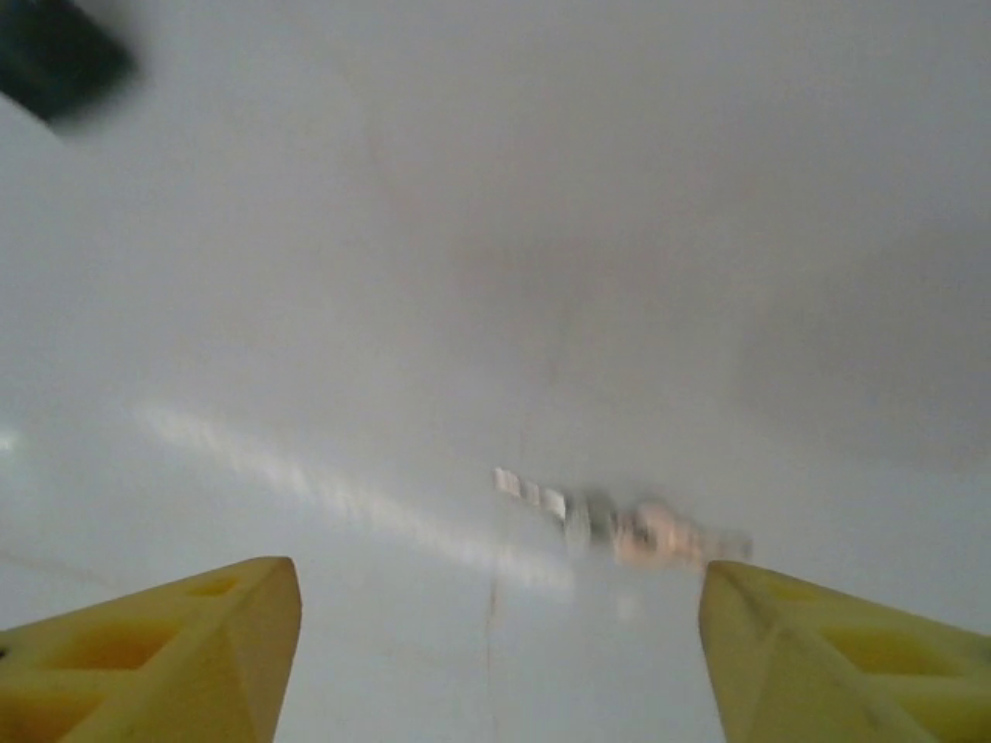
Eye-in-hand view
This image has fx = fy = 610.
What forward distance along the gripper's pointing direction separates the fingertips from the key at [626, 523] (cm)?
approximately 7.9 cm
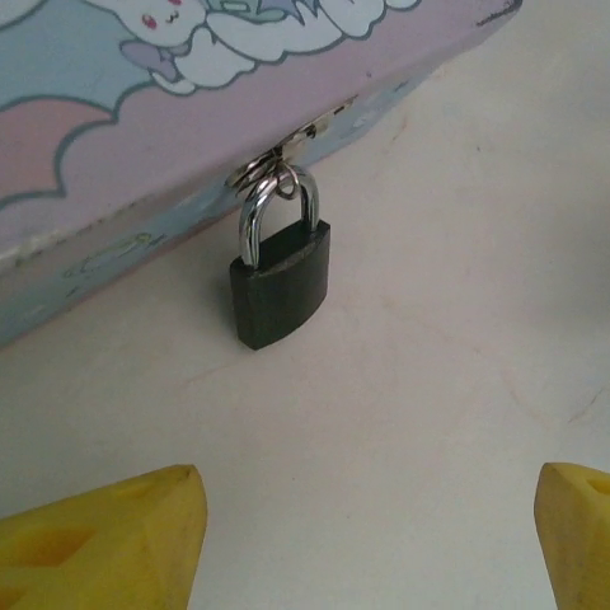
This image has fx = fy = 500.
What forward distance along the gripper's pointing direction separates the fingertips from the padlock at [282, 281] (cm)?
approximately 5.0 cm
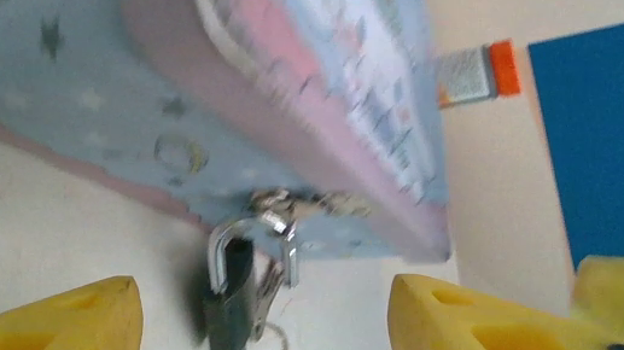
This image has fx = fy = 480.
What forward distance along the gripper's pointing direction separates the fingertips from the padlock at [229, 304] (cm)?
approximately 3.9 cm
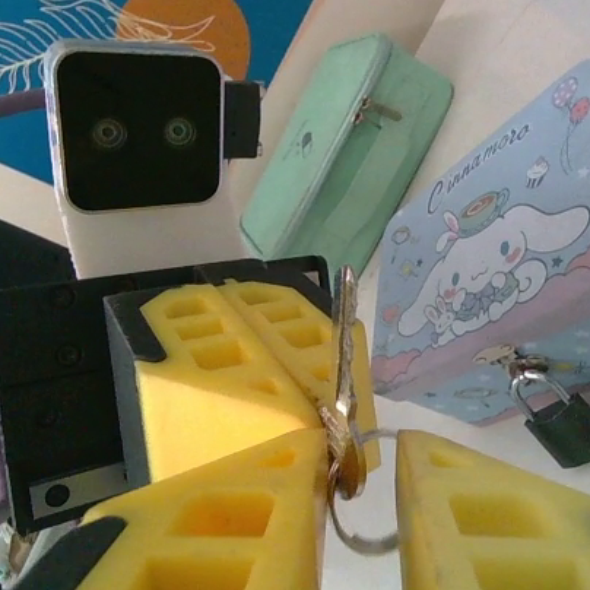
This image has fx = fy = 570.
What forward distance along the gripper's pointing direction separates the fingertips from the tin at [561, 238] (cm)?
approximately 15.1 cm
